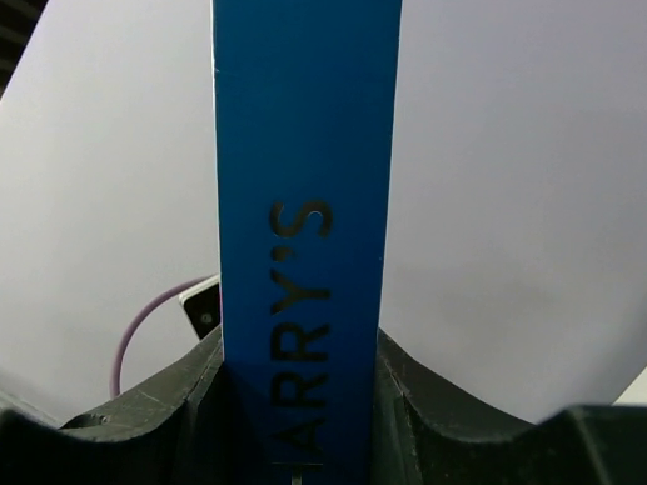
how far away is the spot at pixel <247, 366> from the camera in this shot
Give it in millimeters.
106
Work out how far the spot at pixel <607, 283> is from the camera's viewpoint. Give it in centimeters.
69.9
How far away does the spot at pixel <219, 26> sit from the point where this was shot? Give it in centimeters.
8.9
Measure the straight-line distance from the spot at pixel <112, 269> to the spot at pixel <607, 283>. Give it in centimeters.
68.9
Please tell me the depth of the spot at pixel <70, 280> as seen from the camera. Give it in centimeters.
66.7
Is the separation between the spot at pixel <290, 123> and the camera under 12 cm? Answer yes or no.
Yes.
